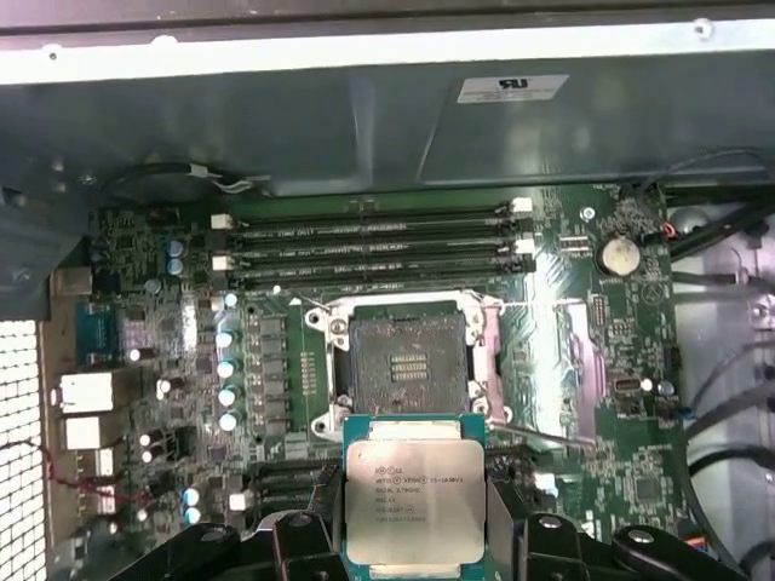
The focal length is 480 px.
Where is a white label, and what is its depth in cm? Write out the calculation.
Location: (512, 88)
Edge pixels: (460, 91), (560, 86)
Apparent size = sqrt((560 - 460)^2 + (91 - 86)^2) = 100 px
Real size: about 3.0 cm
Distance = focal length * real size / apparent size = 480 * 3.0 / 100 = 14.4 cm
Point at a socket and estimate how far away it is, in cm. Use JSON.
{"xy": [400, 362], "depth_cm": 24.5}
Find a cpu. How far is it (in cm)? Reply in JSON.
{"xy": [415, 504], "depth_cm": 14.7}
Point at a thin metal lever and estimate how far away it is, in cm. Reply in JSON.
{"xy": [538, 432], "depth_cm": 25.0}
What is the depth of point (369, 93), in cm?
14.1
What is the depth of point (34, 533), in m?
0.20
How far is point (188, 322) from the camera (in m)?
0.25
